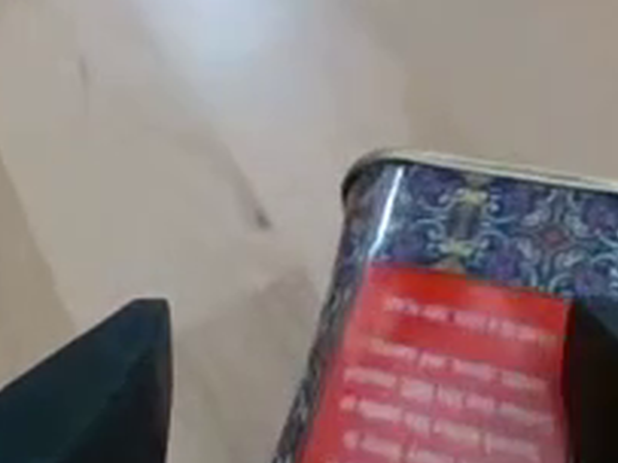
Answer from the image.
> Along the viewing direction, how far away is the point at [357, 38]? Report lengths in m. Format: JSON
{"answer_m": 0.243}
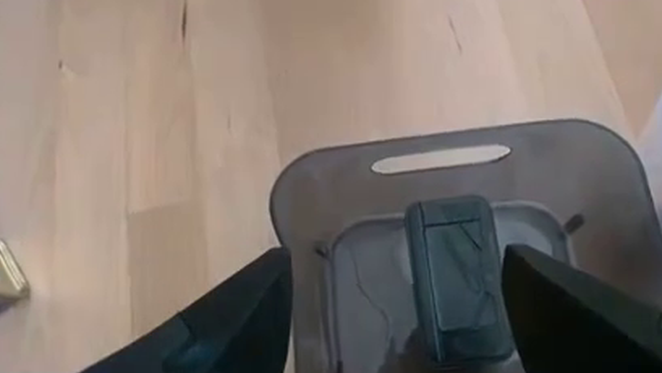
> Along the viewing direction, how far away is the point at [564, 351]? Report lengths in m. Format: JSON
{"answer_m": 0.080}
